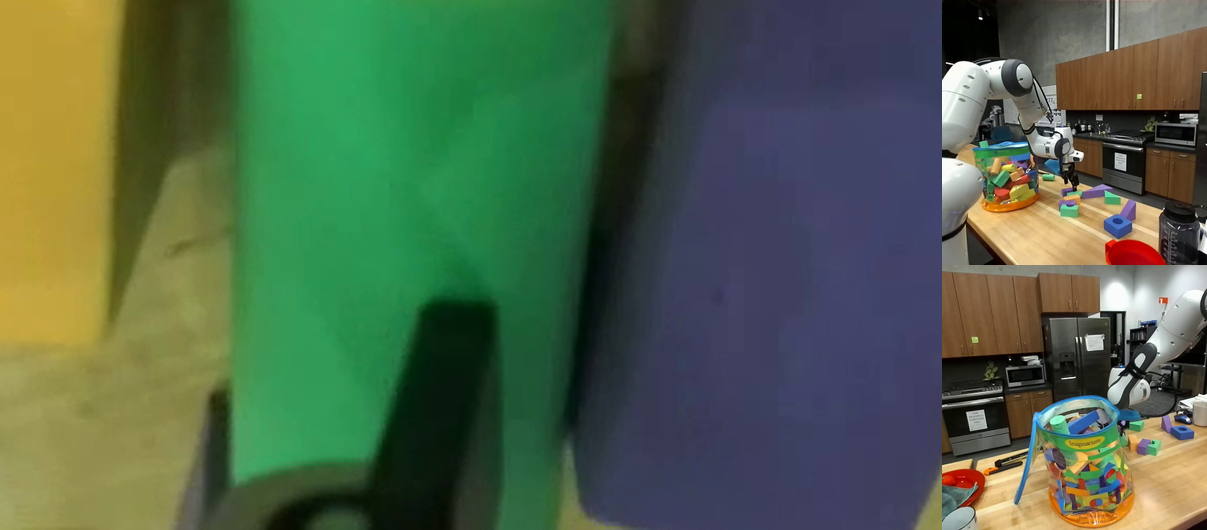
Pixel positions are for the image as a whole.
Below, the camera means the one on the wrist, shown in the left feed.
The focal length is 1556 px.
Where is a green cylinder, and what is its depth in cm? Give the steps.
Location: (410, 135)
Edges: (235, 199), (584, 243)
Size in pixels = √((584 - 235)² + (243 - 199)²) = 352 px
Actual size ≈ 3.4 cm
Depth = focal length · actual size / size in pixels = 1556 · 3.4 / 352 = 15.0 cm
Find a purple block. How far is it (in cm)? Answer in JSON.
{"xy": [855, 179], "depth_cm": 14.2}
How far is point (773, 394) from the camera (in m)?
0.153
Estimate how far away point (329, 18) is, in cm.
13.7
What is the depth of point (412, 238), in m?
0.145
